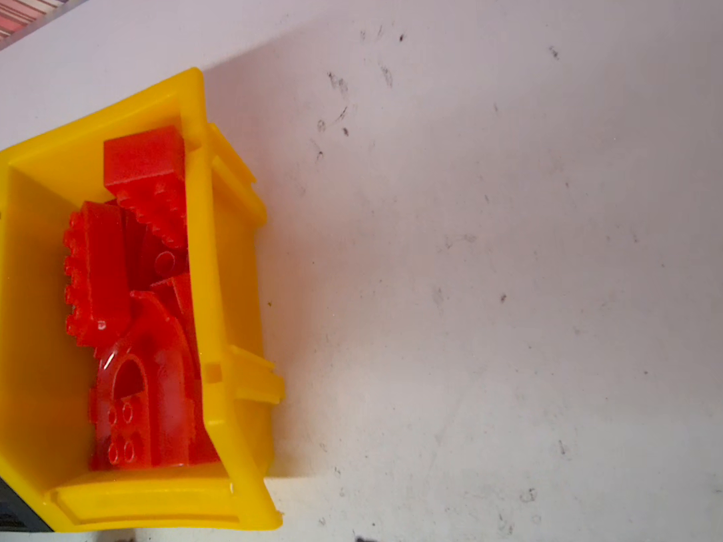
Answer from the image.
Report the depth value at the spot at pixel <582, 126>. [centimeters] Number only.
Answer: 23.6
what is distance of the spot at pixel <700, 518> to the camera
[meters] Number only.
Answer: 0.188
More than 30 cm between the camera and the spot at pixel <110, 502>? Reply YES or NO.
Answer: NO
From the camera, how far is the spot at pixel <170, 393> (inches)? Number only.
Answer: 6.9
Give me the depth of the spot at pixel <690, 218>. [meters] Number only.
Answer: 0.218
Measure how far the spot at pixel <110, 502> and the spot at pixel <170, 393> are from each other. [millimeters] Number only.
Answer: 59
